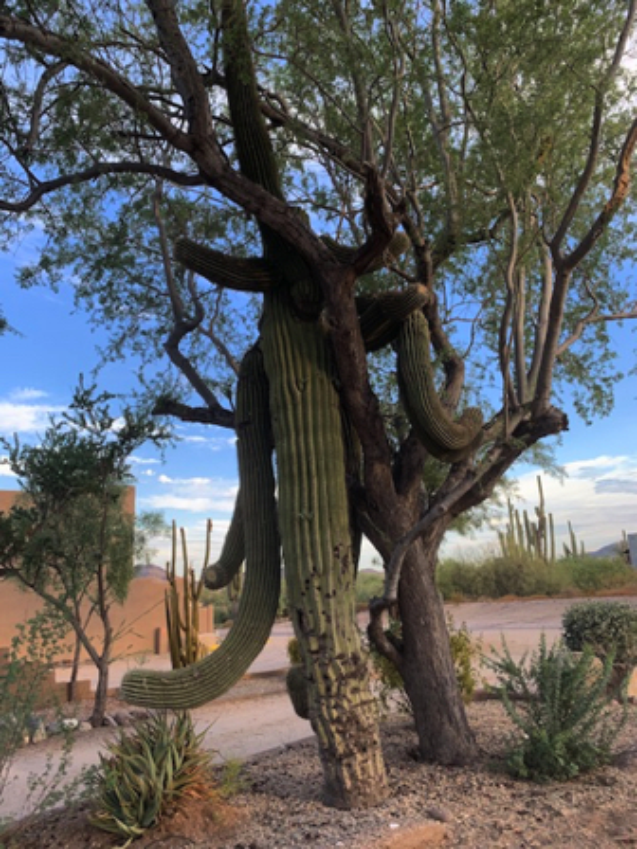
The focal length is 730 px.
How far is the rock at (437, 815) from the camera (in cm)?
398.6
